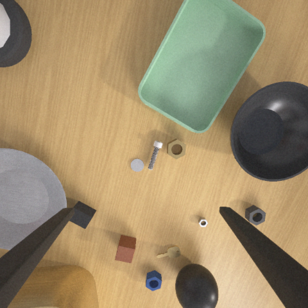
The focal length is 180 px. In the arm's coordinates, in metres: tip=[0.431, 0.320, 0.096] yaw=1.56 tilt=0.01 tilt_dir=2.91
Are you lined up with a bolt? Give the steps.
Bolt: at (155, 154)
Going straight down, the gripper lands at: (147, 157)
Offset right in the image ≈ 0.010 m
Offset up in the image ≈ 0.006 m
Image right, in the arm's axes = (cos(yaw), sin(yaw)) = (cos(1.56), sin(1.56)) = (0.011, 1.000)
Image up, in the arm's axes = (-sin(yaw), cos(yaw)) = (-1.000, 0.011)
Move = offset right × image right + offset up × image up = 0.010 × (0.011, 1.000) + 0.006 × (-1.000, 0.011) = (-0.006, 0.010) m
Target = tip + move = (0.431, 0.320) + (-0.006, 0.010) = (0.425, 0.330) m
Distance to move = √((-0.006)² + 0.010²) = 0.012 m
Lined up (within 0.02 m)? 0.012 < 0.02, so yes
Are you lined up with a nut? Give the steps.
Nut: at (180, 152)
Going straight down, the gripper lands at: (147, 157)
Offset right in the image ≈ 0.048 m
Offset up in the image ≈ 0.009 m
Image right, in the arm's axes = (cos(yaw), sin(yaw)) = (cos(1.56), sin(1.56)) = (0.011, 1.000)
Image up, in the arm's axes = (-sin(yaw), cos(yaw)) = (-1.000, 0.011)
Move = offset right × image right + offset up × image up = 0.048 × (0.011, 1.000) + 0.009 × (-1.000, 0.011) = (-0.008, 0.048) m
Target = tip + move = (0.431, 0.320) + (-0.008, 0.048) = (0.423, 0.368) m
Distance to move = √((-0.008)² + 0.048²) = 0.049 m
Lined up (within 0.02 m)? 0.049 ≥ 0.02, so no
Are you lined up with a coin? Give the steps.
Coin: at (137, 165)
Going straight down, the gripper lands at: (147, 157)
Offset right in the image ≈ -0.016 m
Offset up in the image ≈ -0.012 m
Image right, in the arm's axes = (cos(yaw), sin(yaw)) = (cos(1.56), sin(1.56)) = (0.011, 1.000)
Image up, in the arm's axes = (-sin(yaw), cos(yaw)) = (-1.000, 0.011)
Move = offset right × image right + offset up × image up = -0.016 × (0.011, 1.000) + (-0.012) × (-1.000, 0.011) = (0.012, -0.016) m
Target = tip + move = (0.431, 0.320) + (0.012, -0.016) = (0.443, 0.304) m
Distance to move = √(0.012² + (-0.016)²) = 0.02000 m
Lined up (within 0.02 m)? 0.02000 ≥ 0.02, so no
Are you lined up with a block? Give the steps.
Block: at (82, 214)
Going straight down, the gripper lands at: (147, 157)
Offset right in the image ≈ -0.097 m
Offset up in the image ≈ -0.083 m
Image right, in the arm's axes = (cos(yaw), sin(yaw)) = (cos(1.56), sin(1.56)) = (0.011, 1.000)
Image up, in the arm's axes = (-sin(yaw), cos(yaw)) = (-1.000, 0.011)
Move = offset right × image right + offset up × image up = -0.097 × (0.011, 1.000) + (-0.083) × (-1.000, 0.011) = (0.082, -0.098) m
Target = tip + move = (0.431, 0.320) + (0.082, -0.098) = (0.513, 0.222) m
Distance to move = √(0.082² + (-0.098)²) = 0.128 m
Lined up (within 0.02 m)? 0.128 ≥ 0.02, so no
